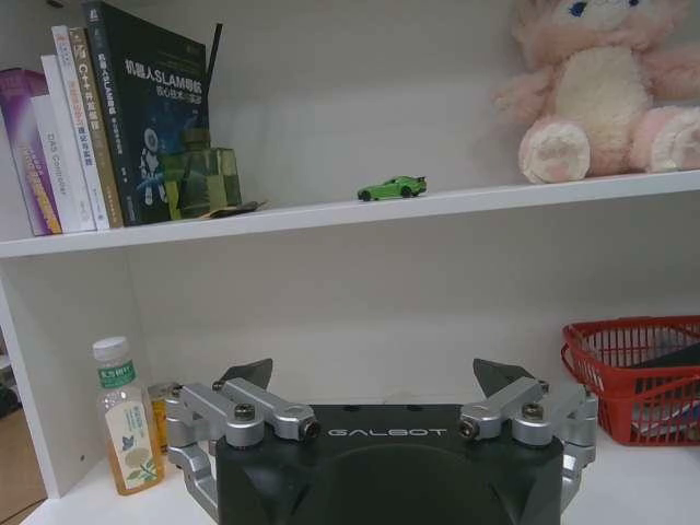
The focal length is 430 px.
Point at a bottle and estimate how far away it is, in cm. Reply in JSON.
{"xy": [135, 456], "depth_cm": 55.5}
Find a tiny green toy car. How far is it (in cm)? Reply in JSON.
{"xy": [401, 186], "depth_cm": 48.9}
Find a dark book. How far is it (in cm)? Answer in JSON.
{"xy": [149, 68], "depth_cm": 55.7}
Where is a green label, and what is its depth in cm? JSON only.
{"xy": [113, 377], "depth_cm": 54.5}
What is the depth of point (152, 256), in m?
0.746
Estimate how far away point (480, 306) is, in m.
0.698
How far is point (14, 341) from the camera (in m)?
0.527
